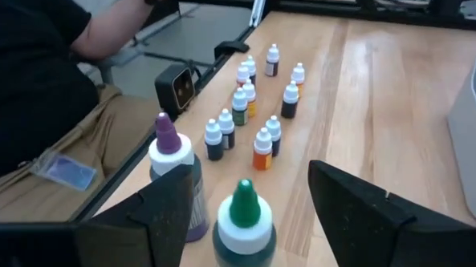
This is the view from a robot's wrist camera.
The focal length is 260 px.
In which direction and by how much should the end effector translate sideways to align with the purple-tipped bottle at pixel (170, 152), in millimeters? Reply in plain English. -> The sideways correction needed to align the end effector with the purple-tipped bottle at pixel (170, 152) is 45 millimeters left.
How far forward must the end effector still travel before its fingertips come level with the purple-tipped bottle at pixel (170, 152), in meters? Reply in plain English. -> Moving straight along its axis, the tool tip reaches the level of the purple-tipped bottle at pixel (170, 152) after 0.047 meters.
